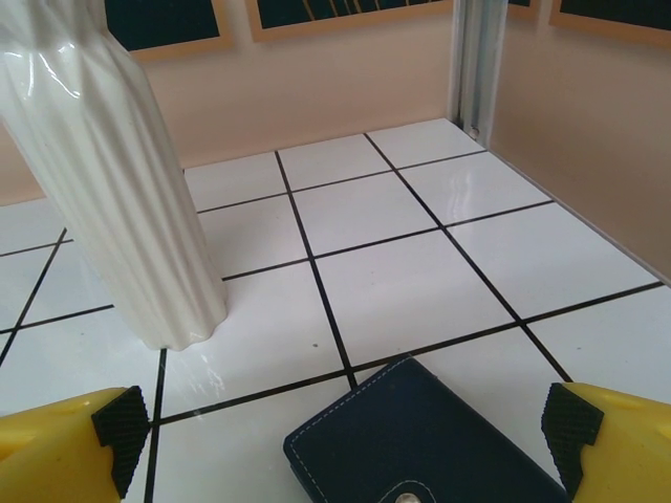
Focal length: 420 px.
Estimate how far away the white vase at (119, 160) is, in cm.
18.0
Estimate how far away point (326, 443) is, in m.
0.173
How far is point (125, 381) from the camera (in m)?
0.227
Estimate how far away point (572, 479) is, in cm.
8.3
